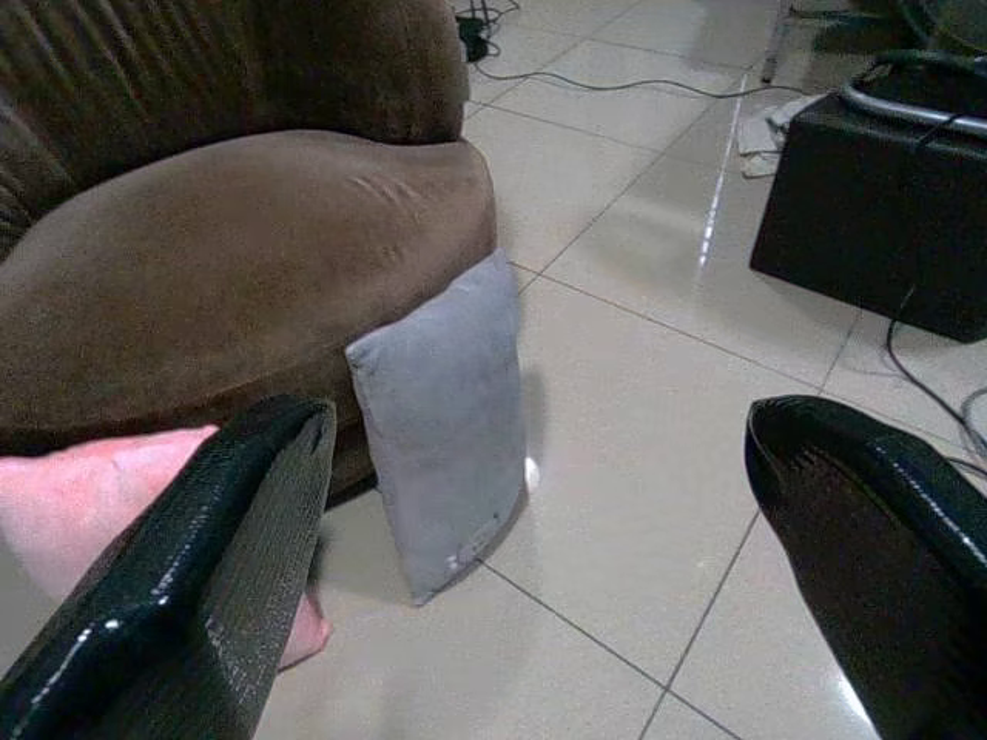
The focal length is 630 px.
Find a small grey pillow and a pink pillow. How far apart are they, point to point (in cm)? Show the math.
Small grey pillow: at (437, 376), depth ≈ 63.4 cm
Pink pillow: at (70, 500), depth ≈ 58.6 cm
Offset in the image plane ≈ 35.6 cm
Depth offset = 63.4 − 58.6 = 4.8 cm
Straight-line distance = √(offset in the image plane² + depth offset²) = √(35.6² + 4.8²) = 35.9 cm
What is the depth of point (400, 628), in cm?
80.4
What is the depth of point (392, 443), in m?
0.666
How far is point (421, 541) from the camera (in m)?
0.748
